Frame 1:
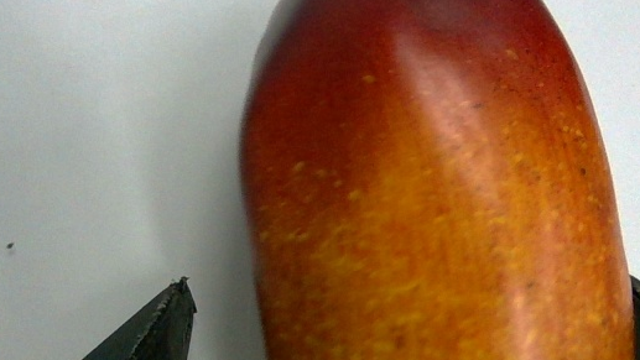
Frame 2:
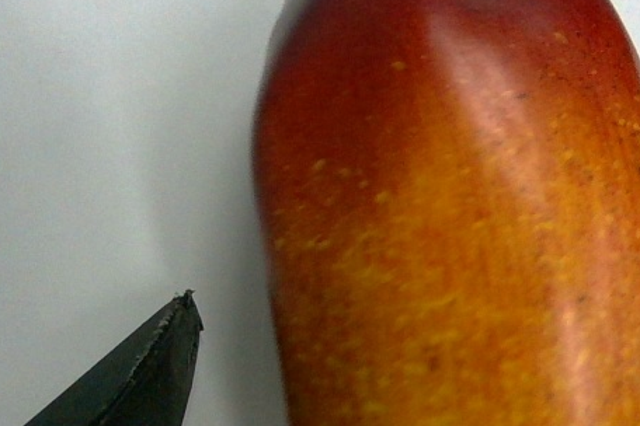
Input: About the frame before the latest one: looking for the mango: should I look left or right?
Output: right
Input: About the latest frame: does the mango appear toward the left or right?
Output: right
